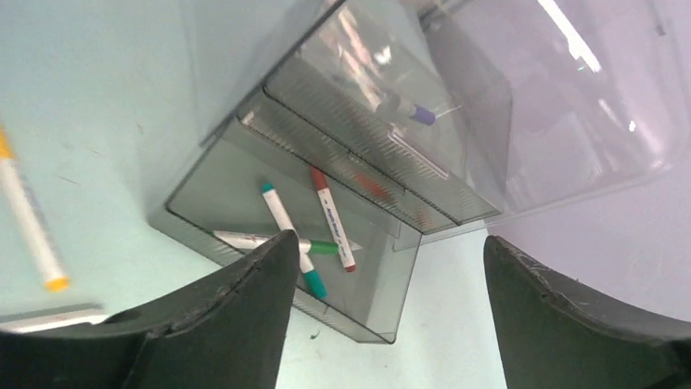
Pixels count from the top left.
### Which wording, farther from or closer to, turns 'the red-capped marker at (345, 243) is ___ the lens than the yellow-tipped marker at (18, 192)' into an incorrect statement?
closer to

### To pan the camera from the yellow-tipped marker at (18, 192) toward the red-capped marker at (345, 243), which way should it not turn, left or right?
left

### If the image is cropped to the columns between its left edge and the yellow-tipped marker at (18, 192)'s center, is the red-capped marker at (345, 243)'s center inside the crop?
no

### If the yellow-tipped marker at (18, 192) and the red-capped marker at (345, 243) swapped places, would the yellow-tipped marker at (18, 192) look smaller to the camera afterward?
yes

